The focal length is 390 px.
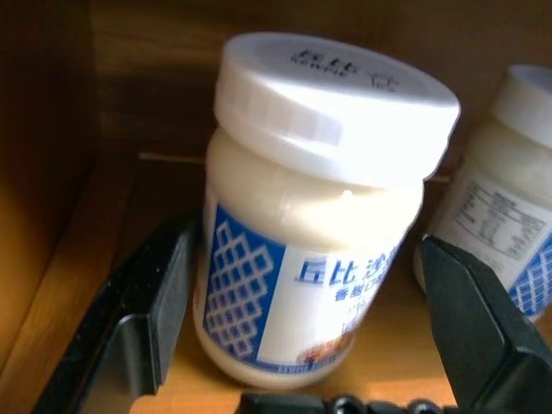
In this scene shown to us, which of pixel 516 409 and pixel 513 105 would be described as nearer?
pixel 516 409

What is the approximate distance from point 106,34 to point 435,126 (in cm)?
17.1

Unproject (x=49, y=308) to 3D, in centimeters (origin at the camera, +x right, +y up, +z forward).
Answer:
(-7.6, -3.4, 13.3)

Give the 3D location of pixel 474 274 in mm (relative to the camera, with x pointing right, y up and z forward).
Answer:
(44, -15, 85)

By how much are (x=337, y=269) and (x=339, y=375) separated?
5.3cm

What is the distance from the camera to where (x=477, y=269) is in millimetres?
87

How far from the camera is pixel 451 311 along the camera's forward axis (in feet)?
0.292

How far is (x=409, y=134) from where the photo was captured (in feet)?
0.229

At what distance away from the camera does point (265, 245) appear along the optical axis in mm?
86

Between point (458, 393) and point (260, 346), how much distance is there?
4.9 centimetres

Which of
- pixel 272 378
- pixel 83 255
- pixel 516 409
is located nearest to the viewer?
pixel 516 409

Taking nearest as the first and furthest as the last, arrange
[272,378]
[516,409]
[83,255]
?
[516,409]
[272,378]
[83,255]

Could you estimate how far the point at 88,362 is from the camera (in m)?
0.063

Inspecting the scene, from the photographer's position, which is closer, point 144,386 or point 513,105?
point 144,386

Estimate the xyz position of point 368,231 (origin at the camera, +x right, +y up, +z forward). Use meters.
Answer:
(0.020, -0.005, 0.083)

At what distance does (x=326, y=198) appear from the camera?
0.256ft

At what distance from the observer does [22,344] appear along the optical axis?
12.1 centimetres

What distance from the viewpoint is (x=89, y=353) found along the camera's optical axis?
0.064 meters

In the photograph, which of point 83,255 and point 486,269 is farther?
point 83,255

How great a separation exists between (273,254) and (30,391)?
8.2 cm

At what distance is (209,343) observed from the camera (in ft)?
0.378

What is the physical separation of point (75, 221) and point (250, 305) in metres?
0.110

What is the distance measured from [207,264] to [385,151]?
5.4 centimetres
